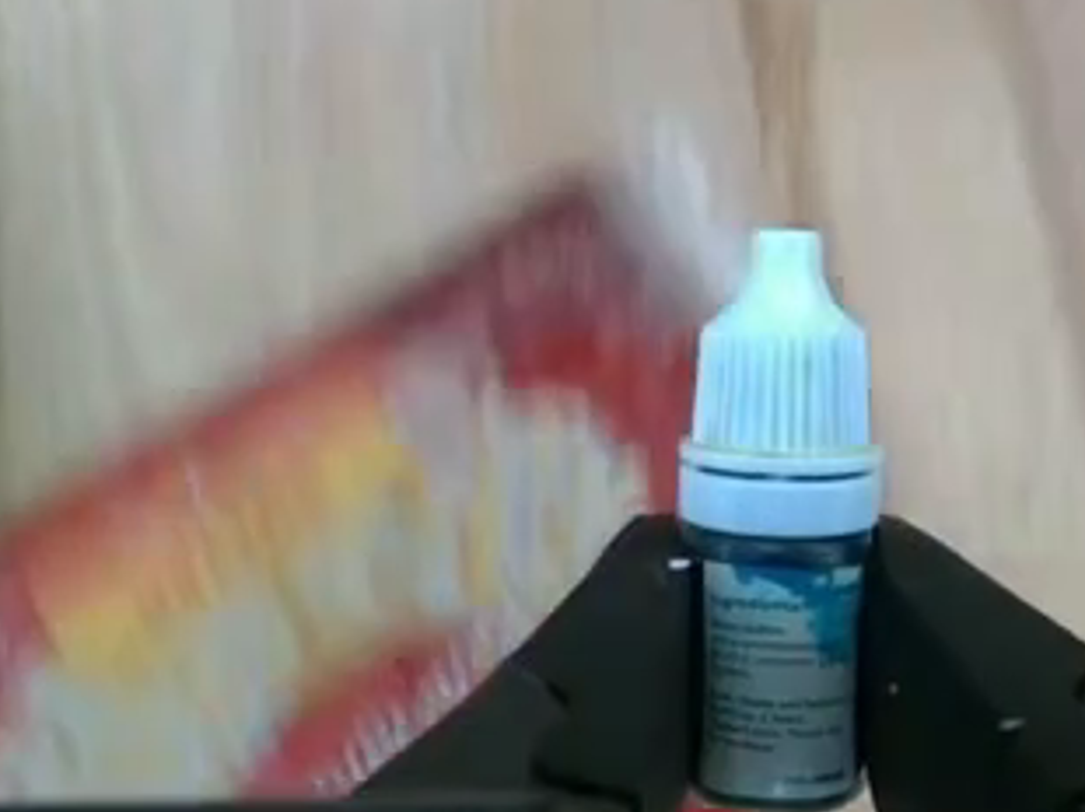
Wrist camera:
The true width of the small dropper bottle is 1.6 cm.
The camera sees the small dropper bottle at a depth of 9.2 cm.
The actual length of the small dropper bottle is close to 4.9 cm.
